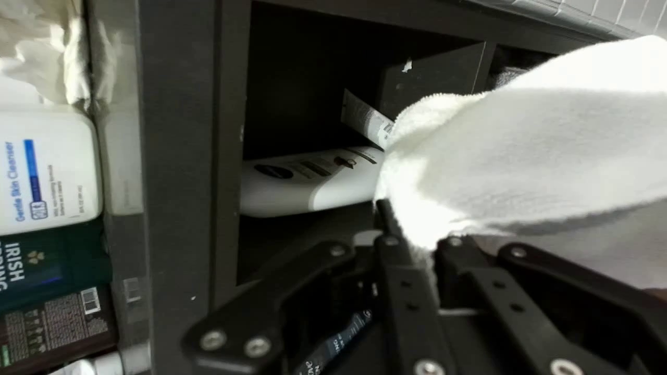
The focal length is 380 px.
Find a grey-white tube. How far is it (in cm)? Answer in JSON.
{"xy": [367, 119], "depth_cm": 44.4}
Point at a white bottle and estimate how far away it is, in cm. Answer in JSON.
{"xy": [313, 182], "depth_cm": 36.8}
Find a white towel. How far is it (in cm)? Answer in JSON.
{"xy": [531, 162], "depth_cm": 14.2}
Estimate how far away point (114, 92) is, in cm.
23.7
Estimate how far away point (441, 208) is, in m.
0.144
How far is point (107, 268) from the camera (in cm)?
35.7
